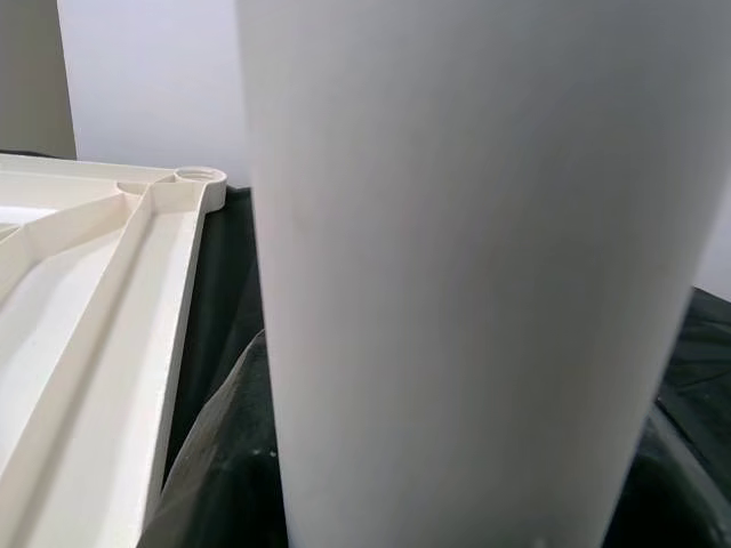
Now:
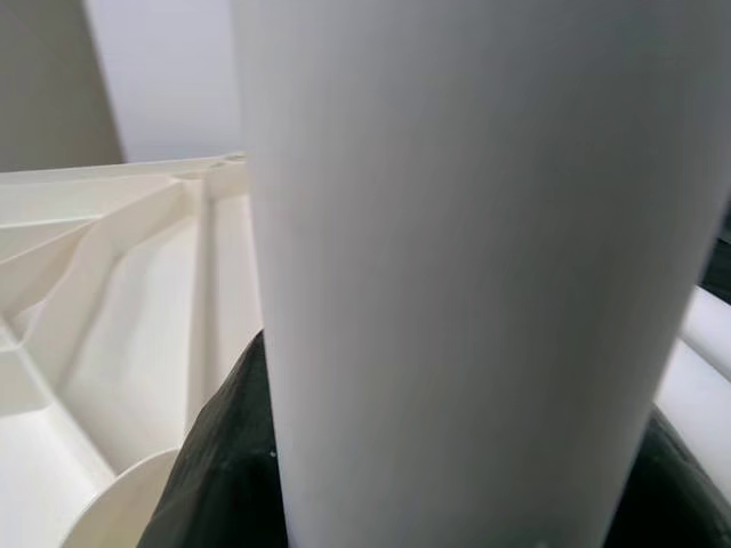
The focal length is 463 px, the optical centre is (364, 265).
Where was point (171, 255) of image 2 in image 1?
[89, 263]
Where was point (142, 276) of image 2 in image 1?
[56, 283]
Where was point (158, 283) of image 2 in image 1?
[70, 293]
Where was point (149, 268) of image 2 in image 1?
[64, 275]
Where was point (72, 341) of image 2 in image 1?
out of view
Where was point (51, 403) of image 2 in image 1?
out of view
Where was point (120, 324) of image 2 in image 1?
[26, 333]
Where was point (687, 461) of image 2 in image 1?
on the gripper
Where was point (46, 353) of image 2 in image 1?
out of view
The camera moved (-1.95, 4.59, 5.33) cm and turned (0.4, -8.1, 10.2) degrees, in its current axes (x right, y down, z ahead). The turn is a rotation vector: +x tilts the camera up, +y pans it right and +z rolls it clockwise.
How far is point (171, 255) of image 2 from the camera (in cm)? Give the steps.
Match in image 1: (89, 263)
Lens distortion: small
With the camera's turn undone = (89, 263) rotated by (-0.4, 8.1, -10.2) degrees = (175, 306)
Shift in y = 306 - 255 = 51 px
Pixels from centre = 306 - 265 = 41 px
Depth = (focal length * move down - pixels from centre * move ahead) / shift = (463 * 4.59 - 41 * 5.33) / 51 = (2125.17 - 218.53) / 51 = 1906.64 / 51 = 37.4 cm
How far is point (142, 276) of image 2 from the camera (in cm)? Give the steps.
Match in image 1: (56, 283)
Lens distortion: small
With the camera's turn undone = (56, 283) rotated by (-0.4, 8.1, -10.2) degrees = (150, 329)
Shift in y = 329 - 276 = 53 px
Pixels from centre = 329 - 265 = 64 px
Depth = (focal length * move down - pixels from centre * move ahead) / shift = (463 * 4.59 - 64 * 5.33) / 53 = (2125.17 - 341.12) / 53 = 1784.05 / 53 = 33.7 cm
